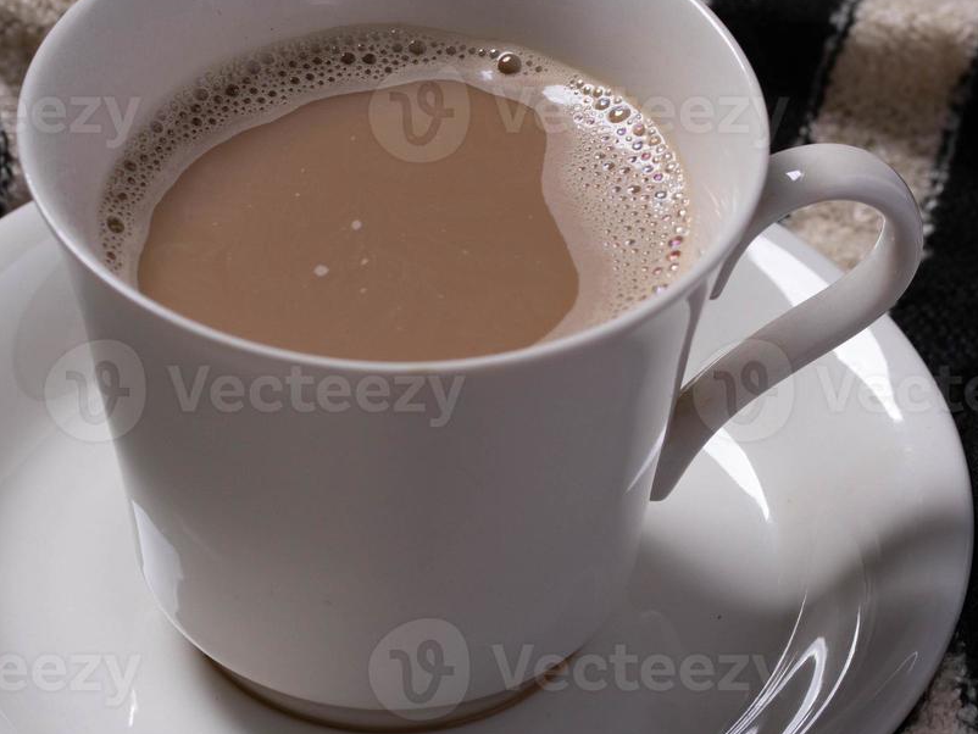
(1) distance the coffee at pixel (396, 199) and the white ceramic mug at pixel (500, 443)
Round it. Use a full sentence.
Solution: The white ceramic mug at pixel (500, 443) lies at a distance from the coffee at pixel (396, 199) of about 5 centimeters.
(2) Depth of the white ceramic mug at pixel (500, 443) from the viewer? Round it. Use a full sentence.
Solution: The white ceramic mug at pixel (500, 443) has a depth from the camera of 29 centimeters.
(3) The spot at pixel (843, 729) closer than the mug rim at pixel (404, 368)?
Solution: No
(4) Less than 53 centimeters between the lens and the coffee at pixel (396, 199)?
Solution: Yes
